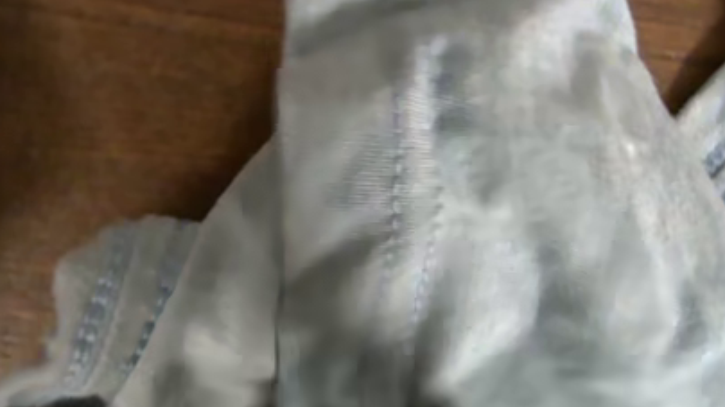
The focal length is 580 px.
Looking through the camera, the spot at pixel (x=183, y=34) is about 10.9 cm away.
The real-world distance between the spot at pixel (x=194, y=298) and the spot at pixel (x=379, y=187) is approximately 3.4 cm.
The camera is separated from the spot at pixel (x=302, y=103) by 8.8 cm.
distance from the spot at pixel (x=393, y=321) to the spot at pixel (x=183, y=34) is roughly 6.6 cm
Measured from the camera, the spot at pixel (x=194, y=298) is 9.0 cm away.
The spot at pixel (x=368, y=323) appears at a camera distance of 8.5 cm.
